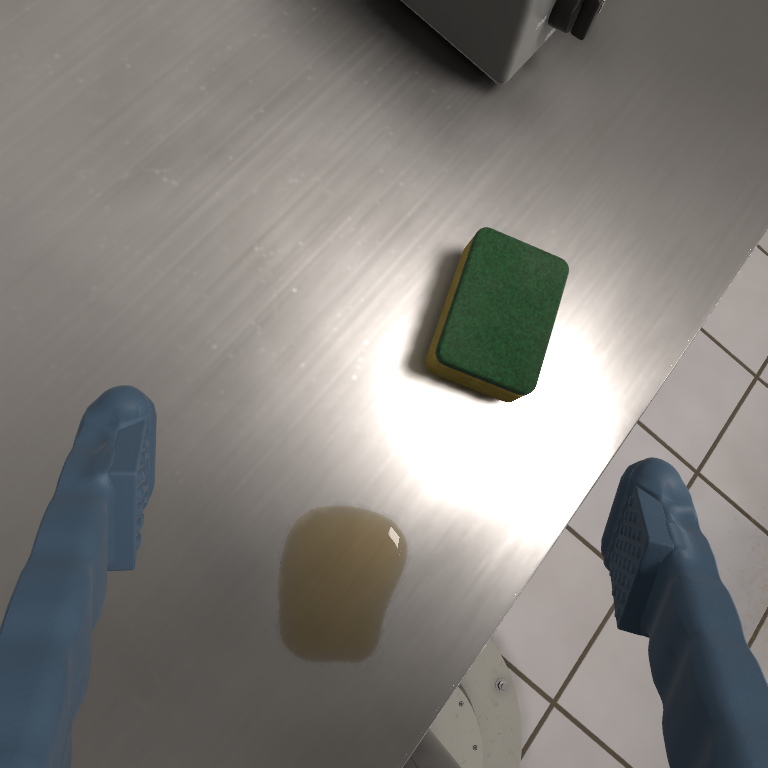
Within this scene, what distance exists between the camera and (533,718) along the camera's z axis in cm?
124.7

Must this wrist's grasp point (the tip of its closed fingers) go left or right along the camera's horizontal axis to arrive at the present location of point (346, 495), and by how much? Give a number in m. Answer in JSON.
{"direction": "left", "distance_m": 0.023}

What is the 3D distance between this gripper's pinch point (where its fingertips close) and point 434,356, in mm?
211

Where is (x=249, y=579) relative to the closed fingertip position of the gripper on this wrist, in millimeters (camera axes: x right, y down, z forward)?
(-77, 86, 179)

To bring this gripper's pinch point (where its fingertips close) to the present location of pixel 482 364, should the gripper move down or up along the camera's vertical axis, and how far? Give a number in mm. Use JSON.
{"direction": "up", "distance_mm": 36}

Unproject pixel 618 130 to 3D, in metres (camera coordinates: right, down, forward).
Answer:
(0.175, -0.190, 0.470)

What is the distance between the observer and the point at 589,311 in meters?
0.433

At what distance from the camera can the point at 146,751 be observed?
0.327m

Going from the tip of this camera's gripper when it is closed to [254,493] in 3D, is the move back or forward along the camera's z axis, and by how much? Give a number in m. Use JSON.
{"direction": "forward", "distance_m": 0.190}

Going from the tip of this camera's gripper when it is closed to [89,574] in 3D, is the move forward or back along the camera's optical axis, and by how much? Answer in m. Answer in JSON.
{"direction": "back", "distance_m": 0.069}

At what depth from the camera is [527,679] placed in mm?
1262

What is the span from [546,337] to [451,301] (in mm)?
62

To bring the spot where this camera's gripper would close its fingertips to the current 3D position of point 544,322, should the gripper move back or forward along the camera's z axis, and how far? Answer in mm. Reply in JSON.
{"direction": "forward", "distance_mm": 213}

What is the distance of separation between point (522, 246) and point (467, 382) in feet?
0.305

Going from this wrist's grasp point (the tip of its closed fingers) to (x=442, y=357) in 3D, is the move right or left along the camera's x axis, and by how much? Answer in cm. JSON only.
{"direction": "right", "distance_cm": 3.4}

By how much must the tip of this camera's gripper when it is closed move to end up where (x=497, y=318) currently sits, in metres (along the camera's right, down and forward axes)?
(0.068, -0.065, 0.208)

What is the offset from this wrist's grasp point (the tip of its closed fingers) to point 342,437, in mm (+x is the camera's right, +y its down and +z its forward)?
(-26, 8, 206)

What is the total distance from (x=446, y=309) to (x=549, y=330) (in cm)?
6.5

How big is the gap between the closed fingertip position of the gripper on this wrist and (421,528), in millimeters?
215

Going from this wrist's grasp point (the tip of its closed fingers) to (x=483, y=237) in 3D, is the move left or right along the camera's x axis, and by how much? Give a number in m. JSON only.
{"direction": "right", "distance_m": 0.061}
